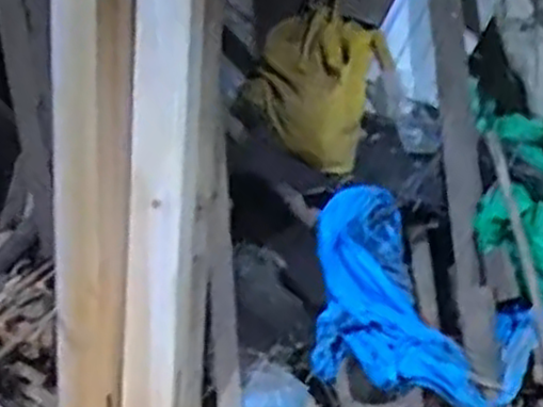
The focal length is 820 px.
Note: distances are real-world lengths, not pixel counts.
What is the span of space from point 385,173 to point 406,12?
0.37 meters

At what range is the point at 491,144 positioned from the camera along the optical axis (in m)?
1.45

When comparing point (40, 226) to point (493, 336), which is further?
point (40, 226)

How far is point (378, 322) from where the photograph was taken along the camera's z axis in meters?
1.41

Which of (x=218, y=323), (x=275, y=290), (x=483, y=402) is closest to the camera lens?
(x=483, y=402)

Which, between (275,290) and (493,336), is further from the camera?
(275,290)

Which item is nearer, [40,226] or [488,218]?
[488,218]

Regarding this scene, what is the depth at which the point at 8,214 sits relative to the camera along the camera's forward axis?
228.3 centimetres

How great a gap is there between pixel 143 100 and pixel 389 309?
1.797ft

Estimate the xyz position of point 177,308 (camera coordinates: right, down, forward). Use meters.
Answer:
(-0.160, 0.180, 1.406)

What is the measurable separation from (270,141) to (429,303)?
1.503ft

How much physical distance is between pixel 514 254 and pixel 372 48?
550 millimetres

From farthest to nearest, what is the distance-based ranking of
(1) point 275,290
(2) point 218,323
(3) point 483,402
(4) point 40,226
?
(4) point 40,226 → (1) point 275,290 → (2) point 218,323 → (3) point 483,402

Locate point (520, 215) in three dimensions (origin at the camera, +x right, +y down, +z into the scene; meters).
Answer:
(0.432, 0.021, 1.400)

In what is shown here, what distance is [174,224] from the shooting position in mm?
1376

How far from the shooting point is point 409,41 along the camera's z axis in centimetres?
169.8

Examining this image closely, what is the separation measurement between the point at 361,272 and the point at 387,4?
64.3 centimetres

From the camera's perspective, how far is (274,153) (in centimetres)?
168.1

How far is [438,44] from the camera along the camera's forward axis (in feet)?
5.13

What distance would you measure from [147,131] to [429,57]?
0.61 meters

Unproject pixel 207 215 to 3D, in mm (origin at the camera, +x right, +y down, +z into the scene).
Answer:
(-111, 22, 1440)

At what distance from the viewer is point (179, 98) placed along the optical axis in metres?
1.33

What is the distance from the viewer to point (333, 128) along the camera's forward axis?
1635 millimetres
